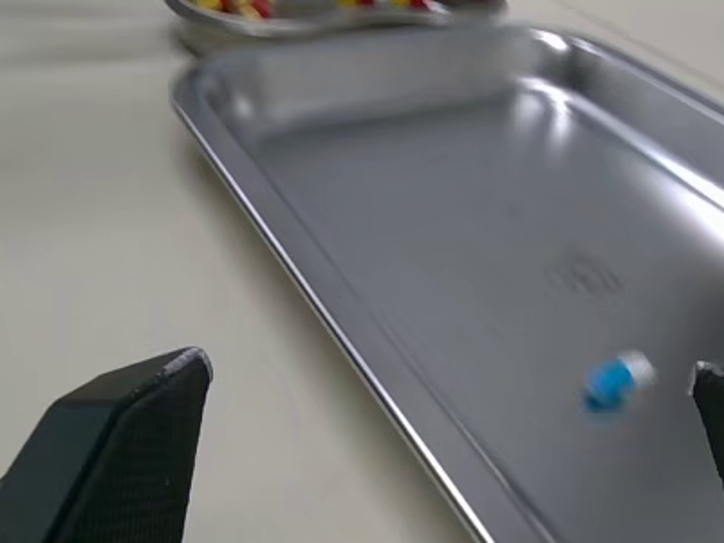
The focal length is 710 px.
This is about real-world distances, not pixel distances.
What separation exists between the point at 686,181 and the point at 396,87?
133 mm

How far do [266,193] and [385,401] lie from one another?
3.59 inches

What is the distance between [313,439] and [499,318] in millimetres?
75

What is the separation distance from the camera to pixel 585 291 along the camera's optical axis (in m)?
0.229

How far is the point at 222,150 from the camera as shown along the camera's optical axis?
0.234 m

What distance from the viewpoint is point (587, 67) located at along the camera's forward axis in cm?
33.0

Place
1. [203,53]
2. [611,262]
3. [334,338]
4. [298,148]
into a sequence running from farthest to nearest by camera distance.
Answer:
[203,53] → [298,148] → [611,262] → [334,338]

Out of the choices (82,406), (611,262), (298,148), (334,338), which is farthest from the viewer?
(298,148)

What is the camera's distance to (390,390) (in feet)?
0.498

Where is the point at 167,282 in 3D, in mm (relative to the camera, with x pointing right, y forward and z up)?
(-59, 215, -4)

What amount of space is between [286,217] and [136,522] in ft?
0.466

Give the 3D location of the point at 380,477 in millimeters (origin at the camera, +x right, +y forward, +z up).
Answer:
(4, 163, -50)

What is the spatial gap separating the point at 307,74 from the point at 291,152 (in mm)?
41

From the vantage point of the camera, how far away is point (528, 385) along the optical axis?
0.630 ft

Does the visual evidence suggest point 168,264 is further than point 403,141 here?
No

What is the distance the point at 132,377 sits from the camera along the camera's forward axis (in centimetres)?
8.3

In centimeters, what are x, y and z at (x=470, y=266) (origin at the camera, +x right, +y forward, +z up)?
(3.6, 23.5, 0.1)

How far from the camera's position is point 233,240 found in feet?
0.765

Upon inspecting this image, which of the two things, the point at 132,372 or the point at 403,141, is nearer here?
the point at 132,372

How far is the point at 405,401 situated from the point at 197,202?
0.427 feet

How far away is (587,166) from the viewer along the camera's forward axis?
0.299 meters

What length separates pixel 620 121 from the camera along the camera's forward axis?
0.318m

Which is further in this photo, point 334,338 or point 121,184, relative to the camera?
point 121,184
